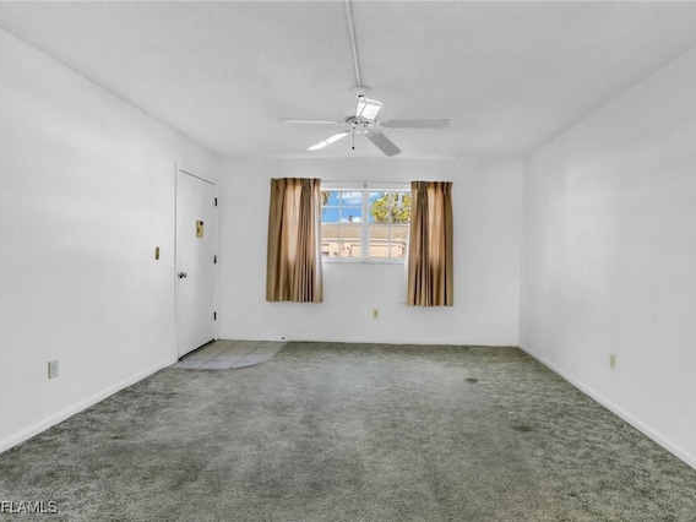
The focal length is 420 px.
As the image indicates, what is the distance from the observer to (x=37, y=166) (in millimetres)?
2684

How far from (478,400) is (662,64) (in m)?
2.62

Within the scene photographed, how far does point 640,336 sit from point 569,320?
3.53ft

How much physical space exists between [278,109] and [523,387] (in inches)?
125

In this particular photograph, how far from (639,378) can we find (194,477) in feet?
9.24

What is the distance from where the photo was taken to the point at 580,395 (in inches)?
135

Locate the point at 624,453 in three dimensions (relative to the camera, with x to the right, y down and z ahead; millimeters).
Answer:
(1616, 1127, 2418)

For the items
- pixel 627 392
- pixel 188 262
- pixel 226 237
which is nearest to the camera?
pixel 627 392

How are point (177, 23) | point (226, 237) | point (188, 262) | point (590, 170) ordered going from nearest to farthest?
point (177, 23) < point (590, 170) < point (188, 262) < point (226, 237)

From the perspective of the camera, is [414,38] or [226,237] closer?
[414,38]

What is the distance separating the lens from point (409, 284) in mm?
5281

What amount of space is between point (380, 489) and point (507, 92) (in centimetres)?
276

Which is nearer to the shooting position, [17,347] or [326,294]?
[17,347]

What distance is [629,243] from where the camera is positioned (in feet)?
9.63

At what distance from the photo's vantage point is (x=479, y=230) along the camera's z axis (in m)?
5.33

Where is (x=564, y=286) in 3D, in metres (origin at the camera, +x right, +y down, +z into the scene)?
(2.08, 0.24, 3.99)

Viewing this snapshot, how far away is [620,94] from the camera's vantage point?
304 cm

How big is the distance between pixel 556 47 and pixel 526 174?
294cm

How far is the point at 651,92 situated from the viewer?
272cm

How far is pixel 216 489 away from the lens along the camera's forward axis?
209 cm

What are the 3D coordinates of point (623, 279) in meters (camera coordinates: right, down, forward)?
(1.99, 0.14, 3.00)

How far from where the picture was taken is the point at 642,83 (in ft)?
9.16

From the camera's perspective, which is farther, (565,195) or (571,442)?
(565,195)
